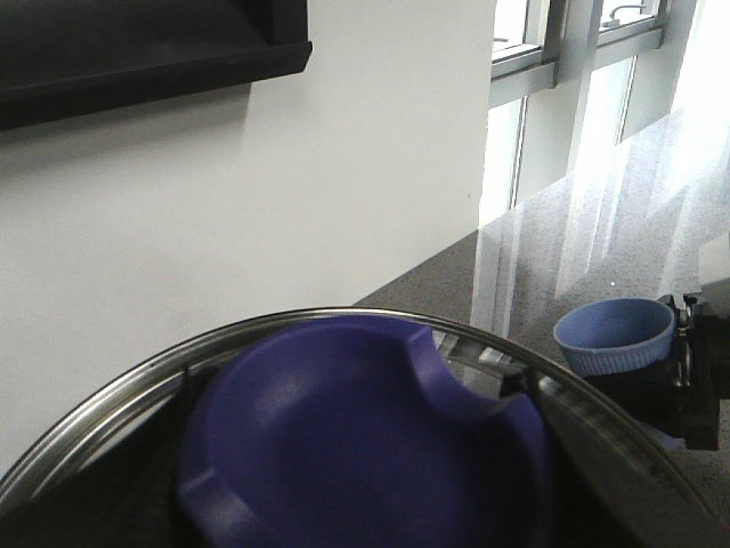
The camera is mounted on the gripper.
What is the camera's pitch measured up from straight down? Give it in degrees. 58 degrees.
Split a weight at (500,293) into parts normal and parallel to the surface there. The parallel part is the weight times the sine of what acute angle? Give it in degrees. 0 degrees.
